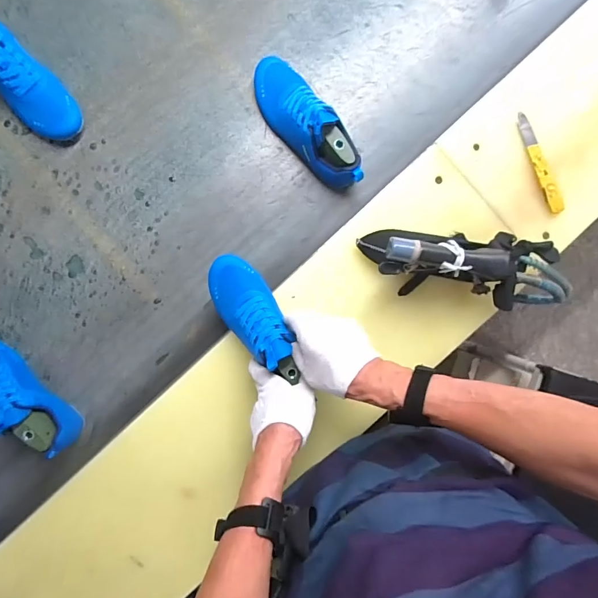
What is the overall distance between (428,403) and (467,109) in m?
0.51

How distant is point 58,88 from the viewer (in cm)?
62.3

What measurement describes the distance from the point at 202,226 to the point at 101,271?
0.618 feet

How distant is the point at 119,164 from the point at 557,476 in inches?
28.82

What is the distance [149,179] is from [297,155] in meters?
0.26

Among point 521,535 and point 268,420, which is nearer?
point 521,535

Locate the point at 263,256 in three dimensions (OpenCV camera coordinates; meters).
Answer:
(-0.062, -0.074, 0.675)

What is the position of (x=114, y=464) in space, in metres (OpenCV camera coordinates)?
(-0.282, 0.253, 0.591)

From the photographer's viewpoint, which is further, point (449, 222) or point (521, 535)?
point (449, 222)

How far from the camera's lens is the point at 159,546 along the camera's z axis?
0.62 meters

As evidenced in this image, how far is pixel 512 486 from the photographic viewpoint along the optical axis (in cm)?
37.4

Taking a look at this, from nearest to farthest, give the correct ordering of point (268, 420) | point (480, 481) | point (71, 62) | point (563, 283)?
1. point (480, 481)
2. point (268, 420)
3. point (563, 283)
4. point (71, 62)

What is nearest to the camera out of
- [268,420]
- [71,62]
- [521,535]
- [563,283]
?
[521,535]

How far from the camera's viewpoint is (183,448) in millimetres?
640

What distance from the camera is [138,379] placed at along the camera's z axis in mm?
657

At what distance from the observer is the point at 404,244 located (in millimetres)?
511

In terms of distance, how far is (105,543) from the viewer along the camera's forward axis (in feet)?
1.98

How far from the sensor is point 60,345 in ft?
2.15

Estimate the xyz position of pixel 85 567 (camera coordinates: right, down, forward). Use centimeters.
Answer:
(-33.4, 42.1, 60.6)

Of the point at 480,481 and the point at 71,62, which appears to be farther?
the point at 71,62

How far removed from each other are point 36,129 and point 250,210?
14.83 inches

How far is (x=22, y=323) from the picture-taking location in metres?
0.65

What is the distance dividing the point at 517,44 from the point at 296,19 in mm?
383
